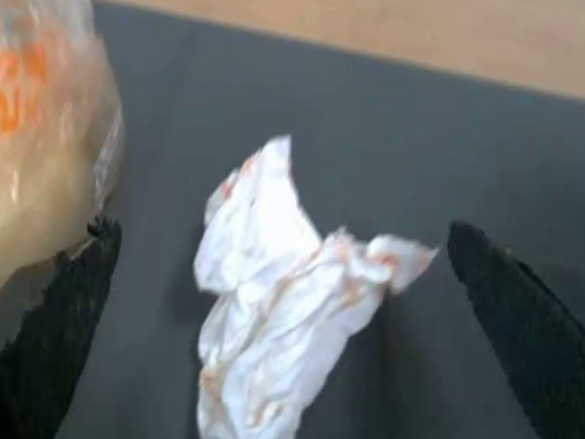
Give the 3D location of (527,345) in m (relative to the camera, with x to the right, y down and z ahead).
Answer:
(0.054, 0.022, 0.097)

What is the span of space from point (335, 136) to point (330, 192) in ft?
0.10

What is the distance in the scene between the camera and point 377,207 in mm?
181

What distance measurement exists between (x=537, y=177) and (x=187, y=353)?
18.6 centimetres

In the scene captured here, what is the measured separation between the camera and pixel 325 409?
0.13 m

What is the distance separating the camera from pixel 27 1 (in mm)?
123

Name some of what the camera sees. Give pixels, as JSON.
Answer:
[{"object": "crumpled tissue", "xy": [280, 303]}]

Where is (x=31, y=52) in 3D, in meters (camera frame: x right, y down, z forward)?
(-0.081, -0.039, 0.120)

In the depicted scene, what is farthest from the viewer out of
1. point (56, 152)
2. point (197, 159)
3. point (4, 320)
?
point (197, 159)

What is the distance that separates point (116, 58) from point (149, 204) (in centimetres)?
7.5

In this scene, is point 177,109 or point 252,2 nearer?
point 177,109

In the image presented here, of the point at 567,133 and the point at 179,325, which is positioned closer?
the point at 179,325

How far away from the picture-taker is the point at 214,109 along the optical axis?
196 millimetres

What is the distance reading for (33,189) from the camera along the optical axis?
12.1 centimetres

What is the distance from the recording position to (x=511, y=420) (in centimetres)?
14.4

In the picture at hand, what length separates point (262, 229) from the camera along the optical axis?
13.1 centimetres

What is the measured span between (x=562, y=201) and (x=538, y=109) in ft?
0.19

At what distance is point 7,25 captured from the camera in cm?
11.6
